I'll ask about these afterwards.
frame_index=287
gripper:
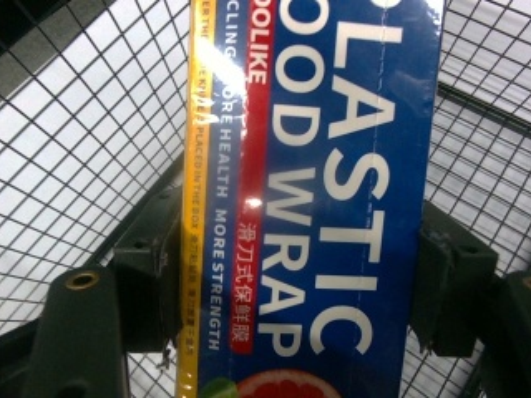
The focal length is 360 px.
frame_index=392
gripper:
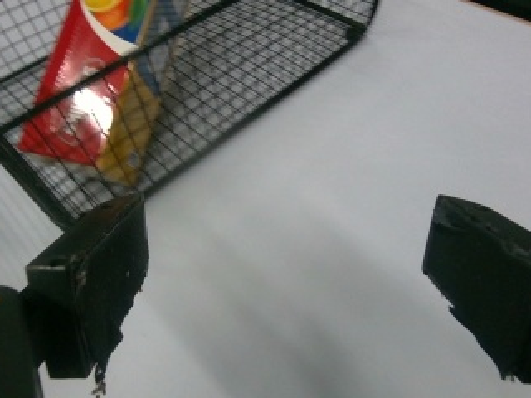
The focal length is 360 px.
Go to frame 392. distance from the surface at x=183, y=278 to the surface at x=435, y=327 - 5.8 in.
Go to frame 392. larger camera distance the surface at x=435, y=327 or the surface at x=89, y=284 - The surface at x=435, y=327.
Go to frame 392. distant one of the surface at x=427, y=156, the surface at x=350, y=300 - The surface at x=427, y=156.
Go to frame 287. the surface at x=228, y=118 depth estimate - 2.7 in.
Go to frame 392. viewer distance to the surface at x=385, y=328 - 7.9 in.
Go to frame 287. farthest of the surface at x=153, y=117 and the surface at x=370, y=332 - The surface at x=153, y=117.
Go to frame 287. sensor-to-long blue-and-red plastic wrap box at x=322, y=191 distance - 2.8 in.
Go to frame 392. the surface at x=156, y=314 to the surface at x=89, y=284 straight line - 6.0 in.
